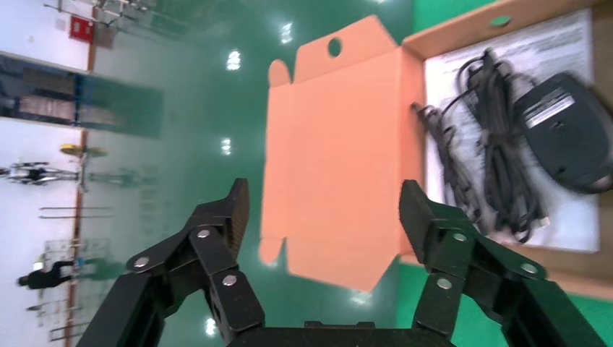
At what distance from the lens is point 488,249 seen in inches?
4.23

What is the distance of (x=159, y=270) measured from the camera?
3.90 inches

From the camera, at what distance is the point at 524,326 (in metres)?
0.091

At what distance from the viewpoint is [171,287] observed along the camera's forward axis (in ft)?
0.347

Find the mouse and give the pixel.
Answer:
[570,129]

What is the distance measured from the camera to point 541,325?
0.084 m

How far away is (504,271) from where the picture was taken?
99 millimetres

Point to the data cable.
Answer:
(491,144)

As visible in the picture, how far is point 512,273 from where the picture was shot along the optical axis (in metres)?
0.097
